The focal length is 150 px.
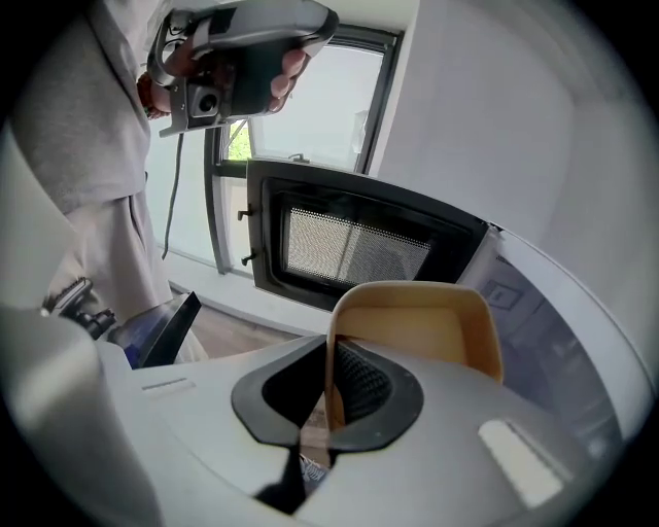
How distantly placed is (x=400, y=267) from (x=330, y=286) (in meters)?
0.123

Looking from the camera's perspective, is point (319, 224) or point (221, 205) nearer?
point (319, 224)

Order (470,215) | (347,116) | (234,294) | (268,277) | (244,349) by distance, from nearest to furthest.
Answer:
(470,215)
(268,277)
(347,116)
(244,349)
(234,294)

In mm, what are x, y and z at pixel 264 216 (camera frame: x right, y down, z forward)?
(-99, -66, 215)

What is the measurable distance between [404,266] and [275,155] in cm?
102.8

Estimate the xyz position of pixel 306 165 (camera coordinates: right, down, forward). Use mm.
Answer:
(-30, -116, 169)

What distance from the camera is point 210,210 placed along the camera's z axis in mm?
899

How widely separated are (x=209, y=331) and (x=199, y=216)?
35.21 inches

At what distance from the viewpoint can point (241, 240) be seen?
1.118 m

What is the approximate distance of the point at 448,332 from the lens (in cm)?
13.3

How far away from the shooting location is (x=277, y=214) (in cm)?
21.8

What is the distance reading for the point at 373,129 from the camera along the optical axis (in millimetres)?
561

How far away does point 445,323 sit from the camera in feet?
0.442

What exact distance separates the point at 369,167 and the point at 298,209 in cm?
61.1

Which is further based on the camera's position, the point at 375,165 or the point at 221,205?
the point at 221,205

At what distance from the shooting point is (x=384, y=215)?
18.6 cm

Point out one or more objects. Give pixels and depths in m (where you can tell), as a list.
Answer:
- window [308,104]
- tan food container [422,321]: 0.131 m

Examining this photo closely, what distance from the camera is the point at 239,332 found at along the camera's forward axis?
2.973 ft
